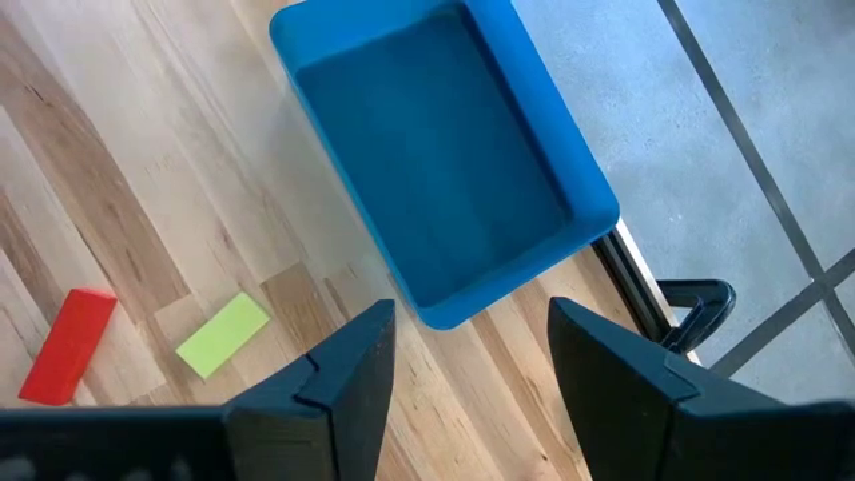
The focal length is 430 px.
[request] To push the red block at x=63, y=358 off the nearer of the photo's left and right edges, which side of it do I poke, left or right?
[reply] Right.
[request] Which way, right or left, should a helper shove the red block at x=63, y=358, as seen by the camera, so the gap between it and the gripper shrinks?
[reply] Right.
